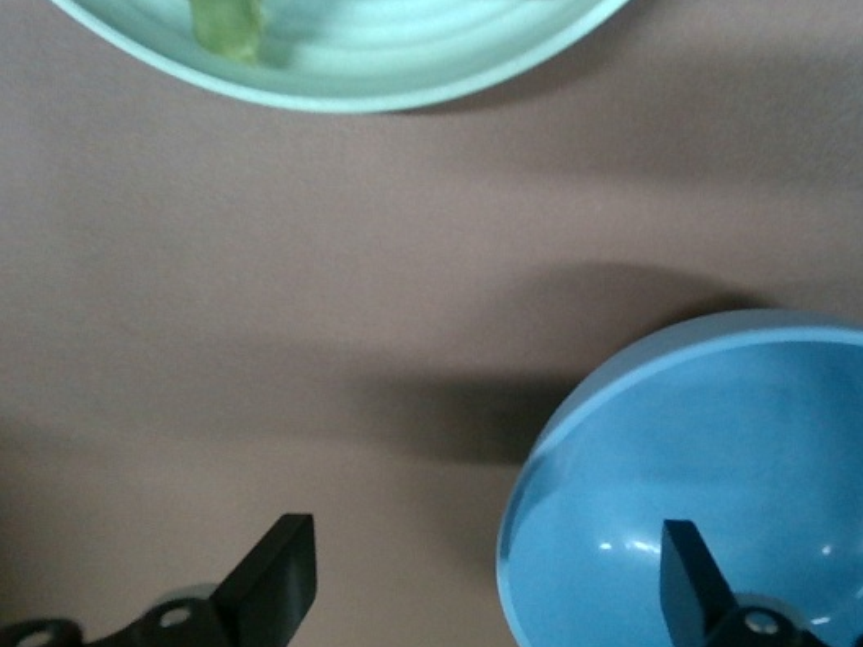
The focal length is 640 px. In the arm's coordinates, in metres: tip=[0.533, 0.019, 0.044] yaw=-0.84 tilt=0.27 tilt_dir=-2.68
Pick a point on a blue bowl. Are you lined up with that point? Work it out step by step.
Blue bowl: at (858, 481)
Where the gripper would land: (508, 450)
Gap right in the image ≈ 0.110 m
Gap up in the image ≈ -0.002 m
Image right, in the arm's axes = (cos(yaw), sin(yaw)) = (cos(-0.84), sin(-0.84)) = (0.667, -0.745)
Image up, in the arm's axes = (-sin(yaw), cos(yaw)) = (0.745, 0.667)
Move = gap right · image right + gap up · image up = 0.110 · (0.667, -0.745) + (-0.002) · (0.745, 0.667) = (0.072, -0.083) m
New position = tip + move = (0.533, 0.019) + (0.072, -0.083) = (0.605, -0.064) m
Distance to move = √(0.072² + (-0.083)²) = 0.110 m
Lined up (within 0.02 m)? 0.110 ≥ 0.02, so no
